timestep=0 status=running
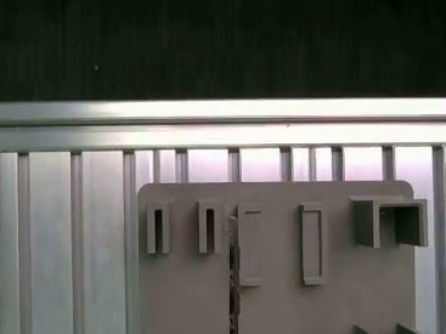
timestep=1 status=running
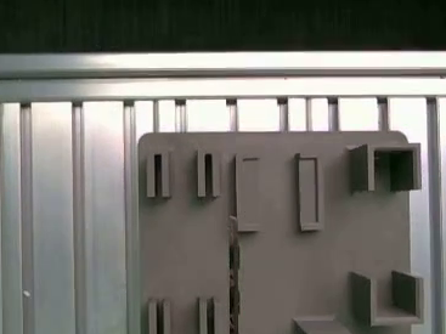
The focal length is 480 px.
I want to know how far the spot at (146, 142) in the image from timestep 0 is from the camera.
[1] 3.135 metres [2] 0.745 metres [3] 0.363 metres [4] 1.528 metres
3
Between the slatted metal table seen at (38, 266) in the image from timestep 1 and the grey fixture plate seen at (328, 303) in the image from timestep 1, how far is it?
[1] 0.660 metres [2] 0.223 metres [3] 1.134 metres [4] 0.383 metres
2
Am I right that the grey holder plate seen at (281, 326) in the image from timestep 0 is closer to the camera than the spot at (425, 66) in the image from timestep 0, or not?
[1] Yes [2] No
1
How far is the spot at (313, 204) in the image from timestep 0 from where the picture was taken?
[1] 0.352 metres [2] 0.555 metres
1
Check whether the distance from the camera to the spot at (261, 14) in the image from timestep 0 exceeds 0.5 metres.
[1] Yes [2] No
1
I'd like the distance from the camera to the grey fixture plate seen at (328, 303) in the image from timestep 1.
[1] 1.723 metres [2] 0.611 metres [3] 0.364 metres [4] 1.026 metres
3
